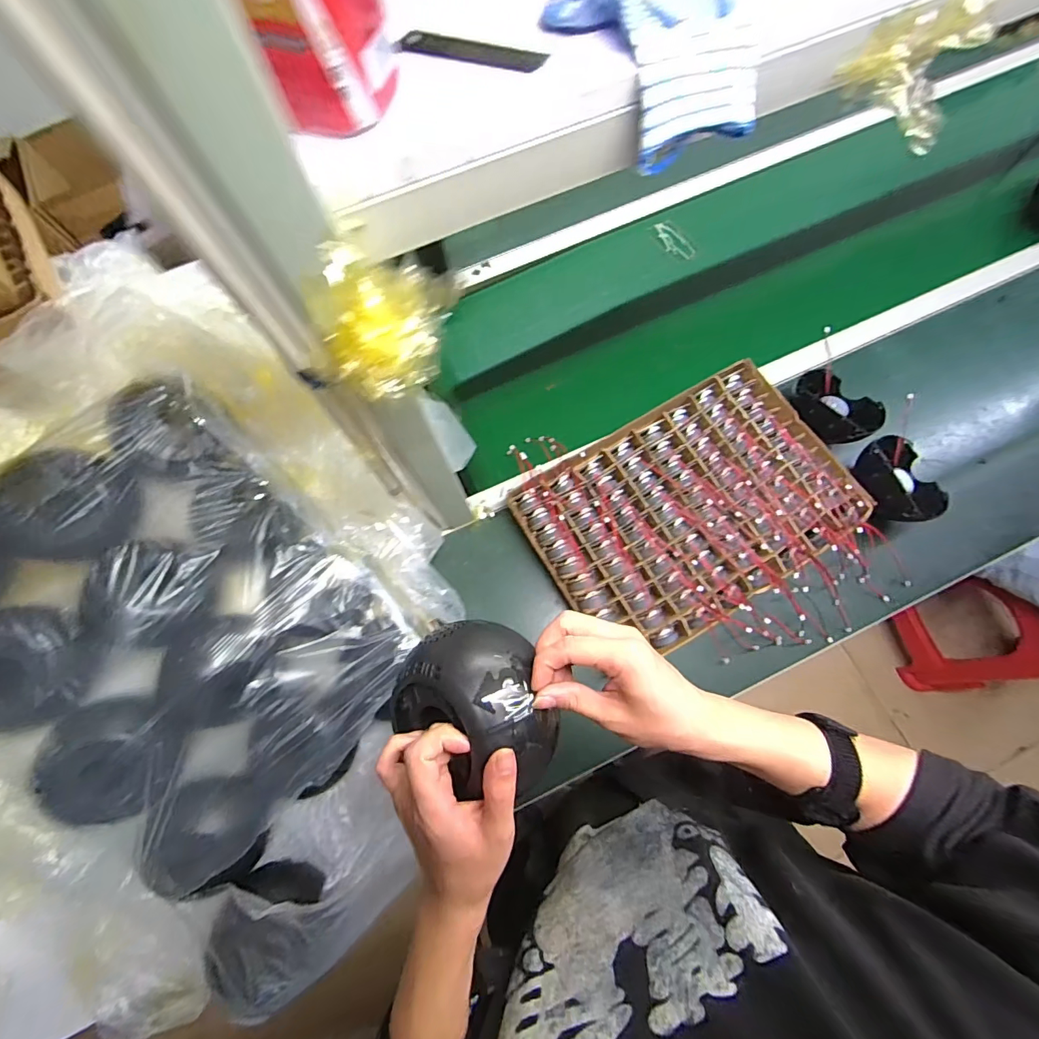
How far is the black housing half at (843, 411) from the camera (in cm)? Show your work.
Endpoints: (798, 378), (878, 430)
True span ≈ 14.5 cm
Span in pixels = sqrt((878 - 798)^2 + (430 - 378)^2) = 95 px
Focal length ≈ 440 px
Depth = focal length * true span / span in pixels = 440 * 14.5 / 95 = 67.2 cm
